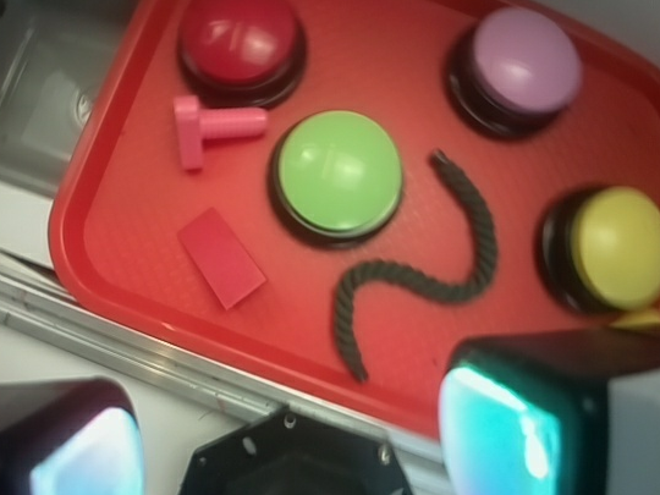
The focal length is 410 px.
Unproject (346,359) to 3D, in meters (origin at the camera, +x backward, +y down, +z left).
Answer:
(-0.250, 0.070, -0.011)

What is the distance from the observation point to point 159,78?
0.258 m

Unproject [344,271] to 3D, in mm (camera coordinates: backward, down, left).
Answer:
(-258, 15, -9)

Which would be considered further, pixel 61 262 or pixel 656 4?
pixel 656 4

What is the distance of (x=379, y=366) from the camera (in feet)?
0.834

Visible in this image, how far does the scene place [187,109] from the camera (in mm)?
214

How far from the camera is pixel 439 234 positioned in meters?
0.267

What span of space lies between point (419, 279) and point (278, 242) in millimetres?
92

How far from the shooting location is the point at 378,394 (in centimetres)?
25.0

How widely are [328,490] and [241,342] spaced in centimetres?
9.6

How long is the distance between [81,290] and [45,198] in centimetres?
7.2

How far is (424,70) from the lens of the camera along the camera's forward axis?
0.278m

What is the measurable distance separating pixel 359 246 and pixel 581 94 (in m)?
0.194

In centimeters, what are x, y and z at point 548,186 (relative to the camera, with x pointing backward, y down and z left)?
(-27.8, -4.1, -14.7)

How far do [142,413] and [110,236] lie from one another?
0.114m

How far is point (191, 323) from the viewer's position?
242mm

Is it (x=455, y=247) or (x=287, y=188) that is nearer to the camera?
(x=287, y=188)

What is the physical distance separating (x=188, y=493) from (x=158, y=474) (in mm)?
33

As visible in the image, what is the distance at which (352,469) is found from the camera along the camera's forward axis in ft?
0.751

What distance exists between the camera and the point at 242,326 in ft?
0.819
